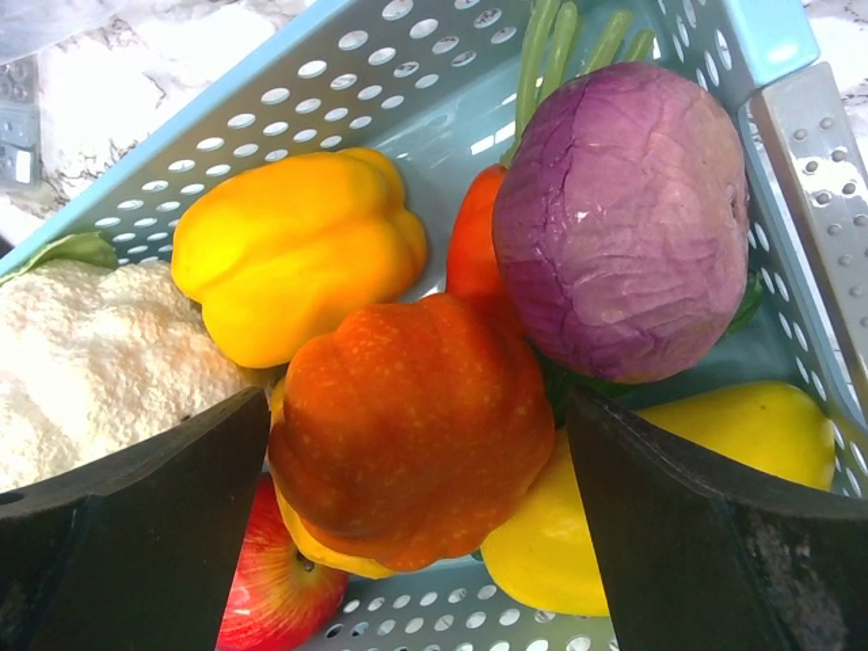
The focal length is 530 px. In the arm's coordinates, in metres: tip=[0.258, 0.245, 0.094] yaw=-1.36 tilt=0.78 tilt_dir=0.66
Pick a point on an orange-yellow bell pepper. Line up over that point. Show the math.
Orange-yellow bell pepper: at (308, 238)
Where the gripper would land: (415, 398)
Error right in the picture ≈ -0.043 m
Error up in the picture ≈ 0.044 m
Picture right, in the arm's axes = (cos(yaw), sin(yaw)) = (cos(-1.36), sin(-1.36)) = (0.209, -0.978)
Picture up, in the arm's axes = (-sin(yaw), cos(yaw)) = (0.978, 0.209)
Move = error right * picture right + error up * picture up = -0.043 * (0.209, -0.978) + 0.044 * (0.978, 0.209) = (0.034, 0.051) m
New position = tip + move = (0.258, 0.245) + (0.034, 0.051) = (0.292, 0.296) m
Distance to move = sqrt(0.034^2 + 0.051^2) = 0.061 m
Lined up to begin with (within 0.02 m)? 0.061 >= 0.02, so no
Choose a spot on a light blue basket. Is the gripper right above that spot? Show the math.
Light blue basket: at (411, 80)
Where the gripper would land: (415, 398)
Error right in the picture ≈ -0.017 m
Error up in the picture ≈ 0.094 m
Picture right, in the arm's axes = (cos(yaw), sin(yaw)) = (cos(-1.36), sin(-1.36)) = (0.209, -0.978)
Picture up, in the arm's axes = (-sin(yaw), cos(yaw)) = (0.978, 0.209)
Move = error right * picture right + error up * picture up = -0.017 * (0.209, -0.978) + 0.094 * (0.978, 0.209) = (0.088, 0.036) m
New position = tip + move = (0.258, 0.245) + (0.088, 0.036) = (0.346, 0.281) m
Distance to move = sqrt(0.088^2 + 0.036^2) = 0.095 m
Lined up (within 0.02 m)? 0.095 >= 0.02, so no
